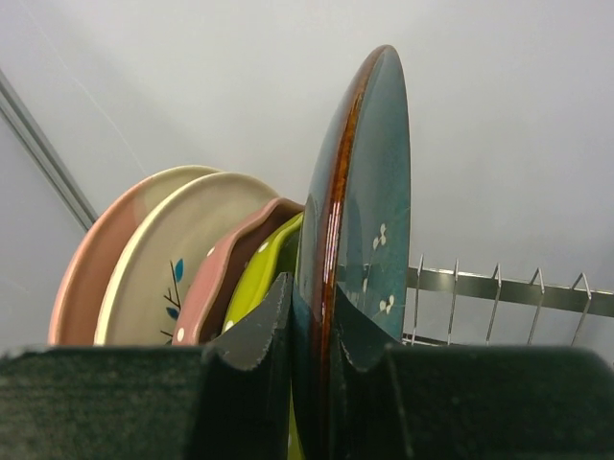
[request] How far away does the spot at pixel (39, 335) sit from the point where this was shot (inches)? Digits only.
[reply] 29.0
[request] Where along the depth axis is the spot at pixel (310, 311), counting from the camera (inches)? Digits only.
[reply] 3.8
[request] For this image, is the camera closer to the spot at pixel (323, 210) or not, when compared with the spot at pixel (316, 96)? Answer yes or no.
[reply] yes
